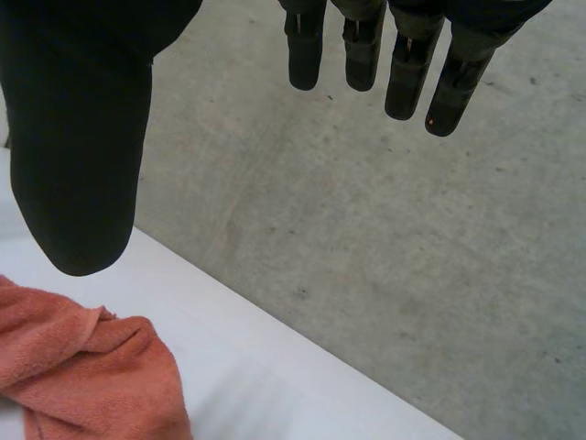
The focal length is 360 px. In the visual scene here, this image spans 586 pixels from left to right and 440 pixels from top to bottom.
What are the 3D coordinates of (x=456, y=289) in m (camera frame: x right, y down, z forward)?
(0.298, 0.129, 0.642)

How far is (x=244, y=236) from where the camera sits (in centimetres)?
73.1

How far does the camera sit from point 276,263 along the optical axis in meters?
0.72

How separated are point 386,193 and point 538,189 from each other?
0.25 m

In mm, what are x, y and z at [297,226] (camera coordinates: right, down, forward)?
(14, 19, 704)

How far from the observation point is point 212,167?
2.423ft

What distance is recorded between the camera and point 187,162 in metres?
0.75

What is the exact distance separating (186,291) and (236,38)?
1.624 feet

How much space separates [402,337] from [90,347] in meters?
0.54

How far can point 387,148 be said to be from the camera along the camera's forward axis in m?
0.66

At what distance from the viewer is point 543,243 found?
603 mm

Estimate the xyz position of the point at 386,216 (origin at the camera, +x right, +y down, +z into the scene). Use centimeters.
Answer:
(17.8, 0.0, 66.2)

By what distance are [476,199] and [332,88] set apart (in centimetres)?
32.5

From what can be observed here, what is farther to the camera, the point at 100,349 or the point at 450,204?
the point at 450,204

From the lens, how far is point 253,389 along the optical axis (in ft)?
1.63

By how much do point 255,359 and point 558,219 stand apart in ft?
1.80

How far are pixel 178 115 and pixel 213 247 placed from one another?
0.28 meters

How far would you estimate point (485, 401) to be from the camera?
2.103 ft

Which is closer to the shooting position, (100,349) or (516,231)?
(100,349)

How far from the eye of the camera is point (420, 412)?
65.7cm
